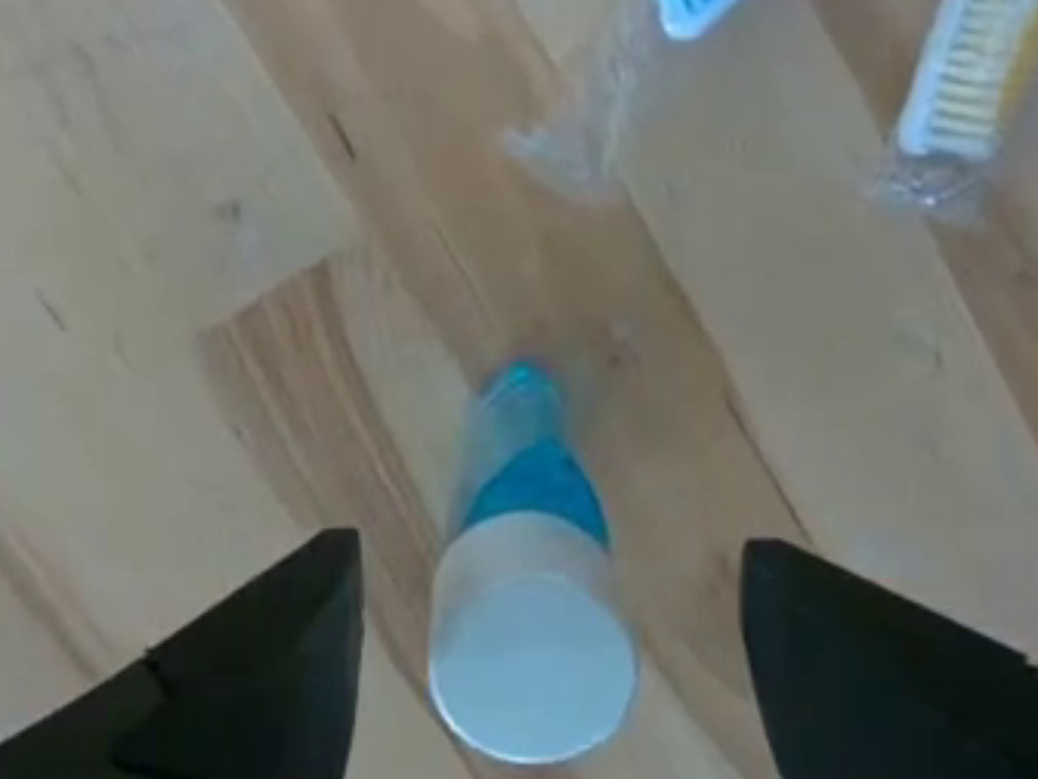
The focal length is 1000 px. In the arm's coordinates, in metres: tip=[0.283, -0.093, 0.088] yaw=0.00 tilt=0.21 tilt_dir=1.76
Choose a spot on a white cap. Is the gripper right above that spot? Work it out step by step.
White cap: pixel (526, 604)
Spot straight below the gripper: (555, 577)
Error right in the image ≈ -0.003 m
Error up in the image ≈ -0.002 m
Image right, in the arm's axes = (cos(yaw), sin(yaw)) = (cos(0.00), sin(0.00)) = (1.000, 0.000)
Image up, in the arm's axes = (-sin(yaw), cos(yaw)) = (0.000, 1.000)
Move = error right · image right + error up · image up = -0.003 · (1.000, 0.000) + (-0.002) · (0.000, 1.000) = (-0.003, -0.002) m
Target = tip + move = (0.283, -0.093) + (-0.003, -0.002) = (0.280, -0.095) m
Length of the move = √((-0.003)² + (-0.002)²) = 0.004 m
Lined up (within 0.02 m)? 0.004 < 0.02, so yes
